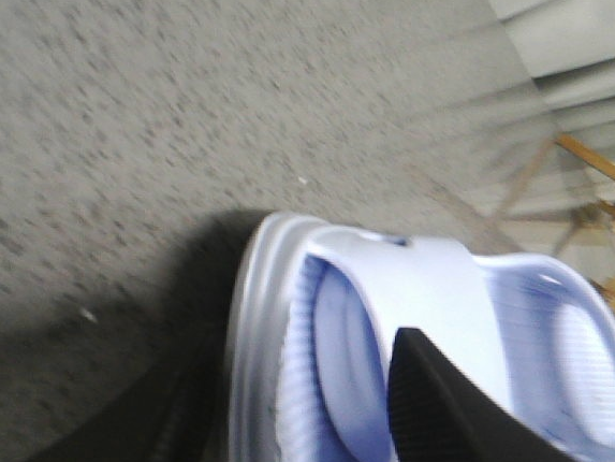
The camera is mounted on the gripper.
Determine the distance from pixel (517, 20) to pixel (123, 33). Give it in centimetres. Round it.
Approximately 65 centimetres
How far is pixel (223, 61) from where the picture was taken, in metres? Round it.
Approximately 0.19 metres
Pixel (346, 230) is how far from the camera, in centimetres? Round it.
Approximately 18 centimetres
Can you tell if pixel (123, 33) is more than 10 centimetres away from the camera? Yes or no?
Yes
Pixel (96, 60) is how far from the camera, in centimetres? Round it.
Approximately 14 centimetres
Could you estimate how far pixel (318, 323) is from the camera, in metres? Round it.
Approximately 0.17 metres
